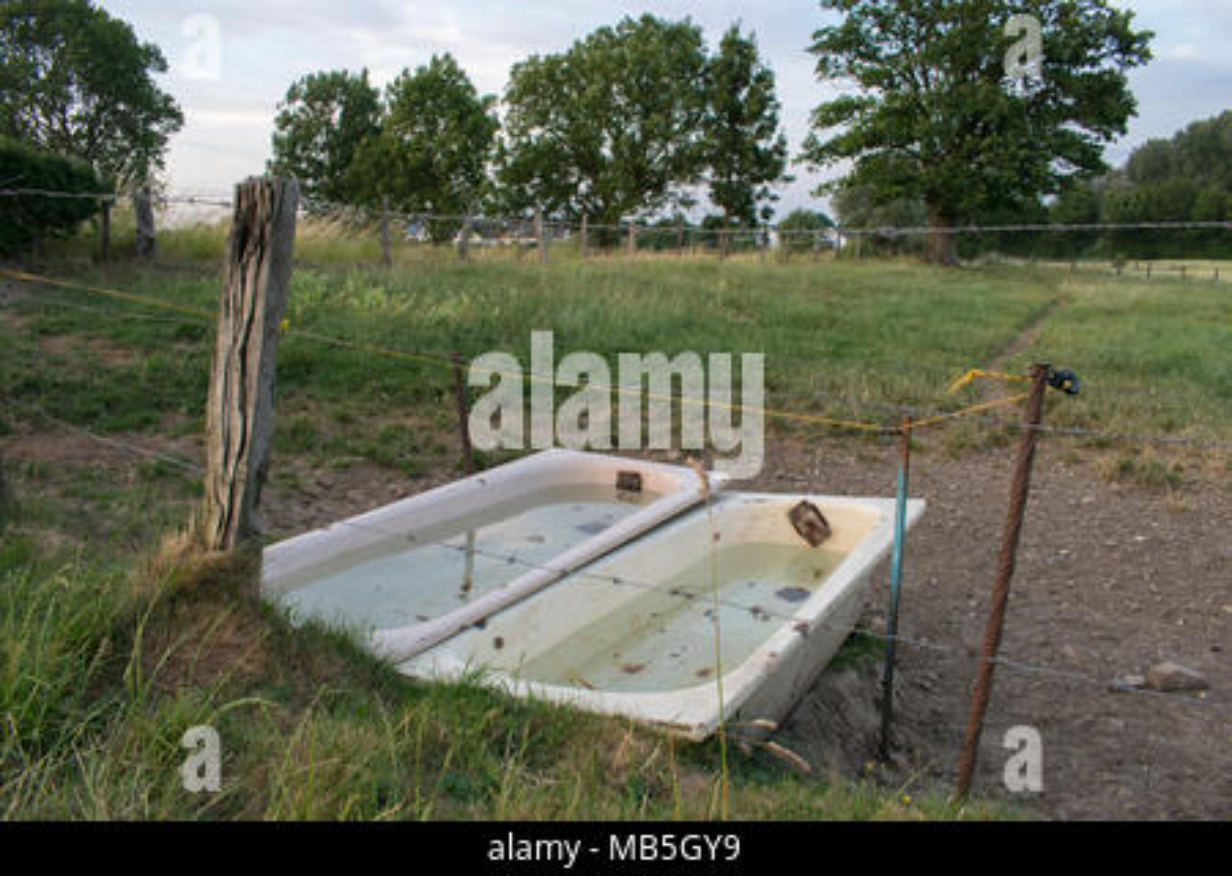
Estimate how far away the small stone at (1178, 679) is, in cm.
407.4
